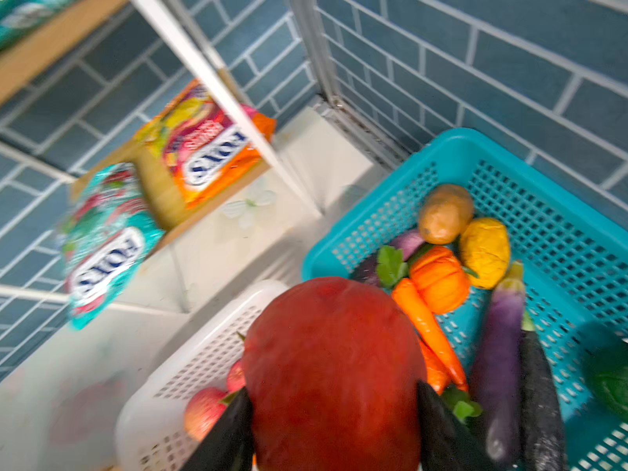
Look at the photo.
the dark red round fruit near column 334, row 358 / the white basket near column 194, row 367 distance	0.339 meters
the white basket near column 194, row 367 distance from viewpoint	0.346 meters
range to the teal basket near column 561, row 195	0.247 meters
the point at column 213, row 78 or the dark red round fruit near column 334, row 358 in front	the dark red round fruit near column 334, row 358
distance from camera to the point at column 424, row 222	0.319 meters
